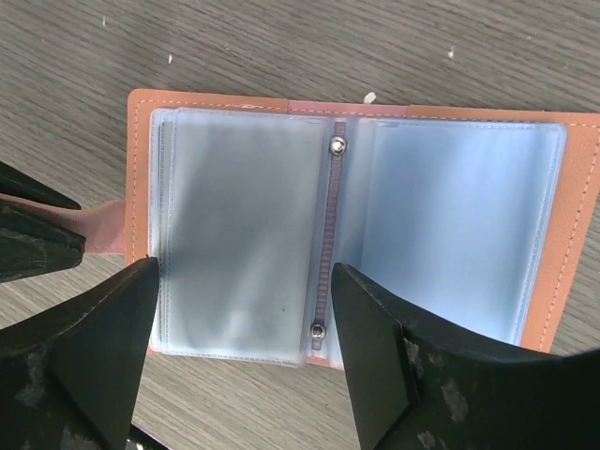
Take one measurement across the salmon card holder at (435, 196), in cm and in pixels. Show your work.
Physical size ≈ 16.0 cm
Opposite edges: (124, 222), (581, 247)
Apparent size = sqrt((581 - 124)^2 + (247 - 222)^2) = 458 px
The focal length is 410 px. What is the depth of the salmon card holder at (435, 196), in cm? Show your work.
Depth = focal length * physical size / apparent size = 410 * 16.0 / 458 = 14.3 cm
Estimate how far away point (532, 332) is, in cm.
14.1
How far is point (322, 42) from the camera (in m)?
0.146
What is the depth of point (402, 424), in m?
0.081
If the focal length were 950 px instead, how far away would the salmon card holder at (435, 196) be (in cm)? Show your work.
Depth = focal length * physical size / apparent size = 950 * 16.0 / 458 = 33.2 cm
